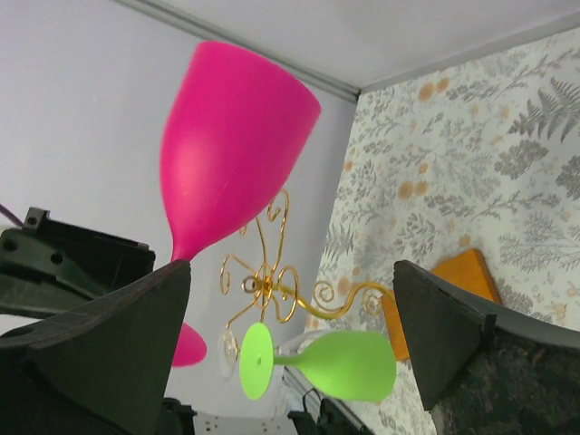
point (212, 201) z-depth (millimeters) = 193
point (105, 27) camera depth (millimeters) = 707
point (412, 243) depth estimate (millimeters) = 667
depth to point (151, 51) (millimeters) = 749
which farther point (118, 190) vs point (476, 178) = point (118, 190)
point (61, 158) distance from lens (millimeters) = 701
